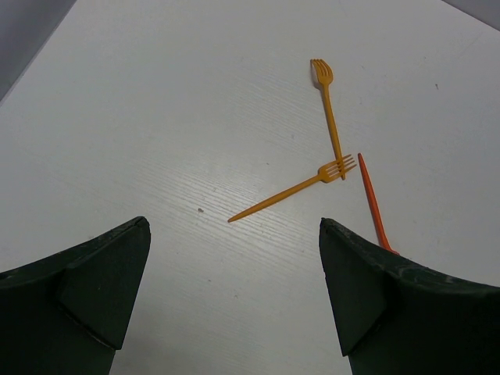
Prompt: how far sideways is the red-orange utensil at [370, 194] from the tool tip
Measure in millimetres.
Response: 169mm right

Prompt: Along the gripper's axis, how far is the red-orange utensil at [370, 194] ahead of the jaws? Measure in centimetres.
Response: 16.8cm

